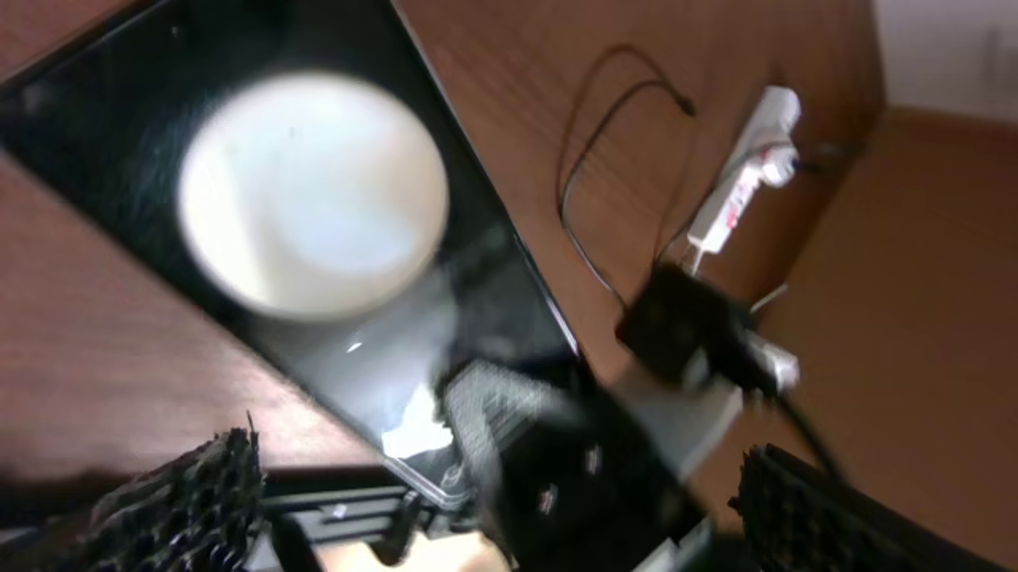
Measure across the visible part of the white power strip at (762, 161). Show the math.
Real span ≈ 20.8 cm
Edges: (712, 253), (798, 97)
Span in pixels = √((798 - 712)² + (253 - 97)²) = 178 px
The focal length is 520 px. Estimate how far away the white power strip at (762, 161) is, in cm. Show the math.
Distance = focal length × real span / span in pixels = 520 × 20.8 / 178 = 60.8 cm
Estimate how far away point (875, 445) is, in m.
0.801
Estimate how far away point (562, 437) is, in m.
0.170
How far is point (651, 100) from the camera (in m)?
0.479
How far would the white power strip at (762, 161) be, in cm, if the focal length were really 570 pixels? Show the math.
Distance = focal length × real span / span in pixels = 570 × 20.8 / 178 = 66.6 cm
